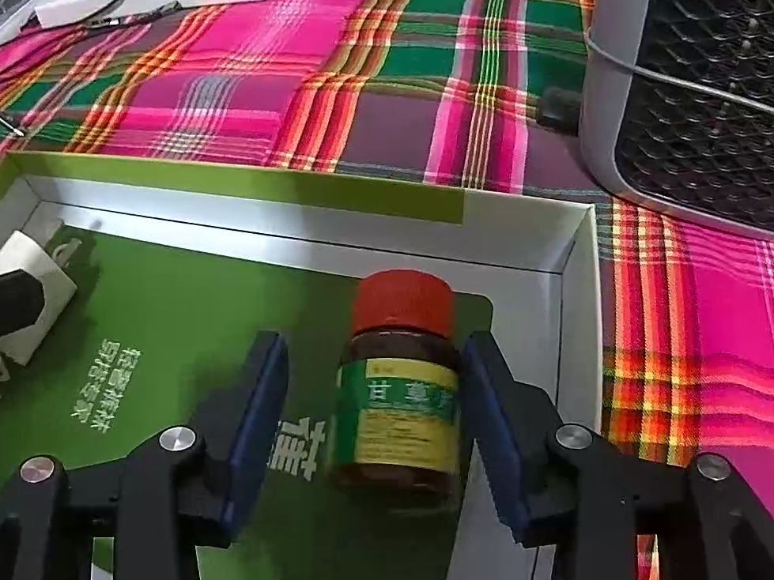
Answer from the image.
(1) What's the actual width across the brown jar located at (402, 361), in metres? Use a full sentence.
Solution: The real width of the brown jar located at (402, 361) is roughly 0.03 metres.
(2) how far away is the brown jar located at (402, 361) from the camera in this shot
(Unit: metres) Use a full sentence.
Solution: The brown jar located at (402, 361) has a depth from the camera of 0.11 metres.
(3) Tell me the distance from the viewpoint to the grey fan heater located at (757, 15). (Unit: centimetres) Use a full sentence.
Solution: The grey fan heater located at (757, 15) has a depth from the camera of 9 centimetres.
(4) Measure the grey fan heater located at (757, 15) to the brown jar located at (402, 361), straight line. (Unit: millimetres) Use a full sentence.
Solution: The Euclidean distance from the grey fan heater located at (757, 15) to the brown jar located at (402, 361) measures 134 millimetres.
